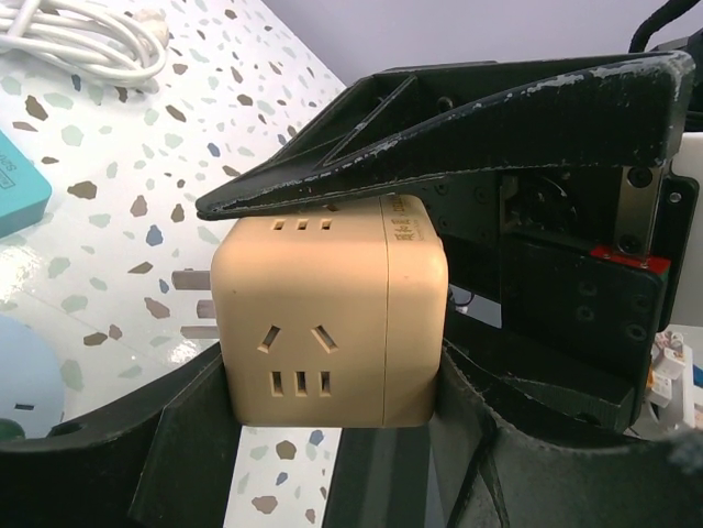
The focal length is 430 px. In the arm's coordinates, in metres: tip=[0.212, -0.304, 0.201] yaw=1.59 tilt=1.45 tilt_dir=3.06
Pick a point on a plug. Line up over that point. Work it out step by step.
Plug: pixel (331, 294)
Going straight down, the gripper lands at: (146, 432)
Gap right in the picture ≈ -0.032 m, ignoring height (the point only appears right of the landing spot because of the viewpoint)
Gap up in the picture ≈ -0.011 m, ignoring height (the point only appears above the landing spot because of the viewpoint)
Picture right, in the arm's axes = (cos(yaw), sin(yaw)) = (cos(1.59), sin(1.59)) = (-0.019, 1.000)
Picture up, in the arm's axes = (-sin(yaw), cos(yaw)) = (-1.000, -0.019)
Move = gap right × picture right + gap up × picture up = -0.032 × (-0.019, 1.000) + (-0.011) × (-1.000, -0.019) = (0.012, -0.032) m
Target = tip + move = (0.212, -0.304) + (0.012, -0.032) = (0.224, -0.336) m
Distance to move = √(0.012² + (-0.032)²) = 0.034 m
Already lined up (within 0.02 m)? 0.034 ≥ 0.02, so no
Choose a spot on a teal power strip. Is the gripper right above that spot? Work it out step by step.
Teal power strip: pixel (25, 191)
Going straight down, the gripper lands at: (146, 432)
Gap right in the picture ≈ -0.112 m
Gap up in the picture ≈ 0.116 m
Picture right, in the arm's axes = (cos(yaw), sin(yaw)) = (cos(1.59), sin(1.59)) = (-0.019, 1.000)
Picture up, in the arm's axes = (-sin(yaw), cos(yaw)) = (-1.000, -0.019)
Move = gap right × picture right + gap up × picture up = -0.112 × (-0.019, 1.000) + 0.116 × (-1.000, -0.019) = (-0.114, -0.114) m
Target = tip + move = (0.212, -0.304) + (-0.114, -0.114) = (0.098, -0.418) m
Distance to move = √((-0.114)² + (-0.114)²) = 0.161 m
Lined up (within 0.02 m)? 0.161 ≥ 0.02, so no
